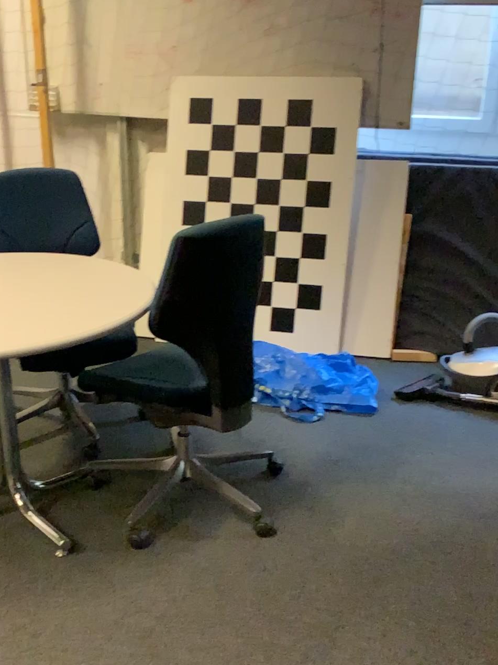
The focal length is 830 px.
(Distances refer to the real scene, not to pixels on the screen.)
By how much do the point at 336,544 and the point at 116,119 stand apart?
268 centimetres

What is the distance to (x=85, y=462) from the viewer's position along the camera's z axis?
9.53 ft

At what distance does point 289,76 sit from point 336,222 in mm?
707

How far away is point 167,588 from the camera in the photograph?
2.32m

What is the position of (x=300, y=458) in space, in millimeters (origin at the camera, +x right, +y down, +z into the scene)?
(190, 461, 3054)

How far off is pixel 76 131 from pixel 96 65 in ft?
1.21

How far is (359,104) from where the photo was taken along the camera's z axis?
3832 mm

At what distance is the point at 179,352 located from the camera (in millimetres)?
2671

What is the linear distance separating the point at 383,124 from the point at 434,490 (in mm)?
1806

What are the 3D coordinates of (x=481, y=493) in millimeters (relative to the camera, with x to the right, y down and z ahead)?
(787, 546, 2837)

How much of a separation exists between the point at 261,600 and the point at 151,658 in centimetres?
37

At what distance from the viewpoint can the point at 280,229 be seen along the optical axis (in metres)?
3.97

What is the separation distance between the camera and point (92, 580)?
2.33 m

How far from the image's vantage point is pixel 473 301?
3.96 m

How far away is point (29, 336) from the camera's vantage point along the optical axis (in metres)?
2.09

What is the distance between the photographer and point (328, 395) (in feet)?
11.3

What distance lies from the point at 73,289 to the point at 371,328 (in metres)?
1.88

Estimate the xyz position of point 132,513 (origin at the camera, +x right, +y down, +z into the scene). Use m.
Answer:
(-0.38, 0.58, 2.65)
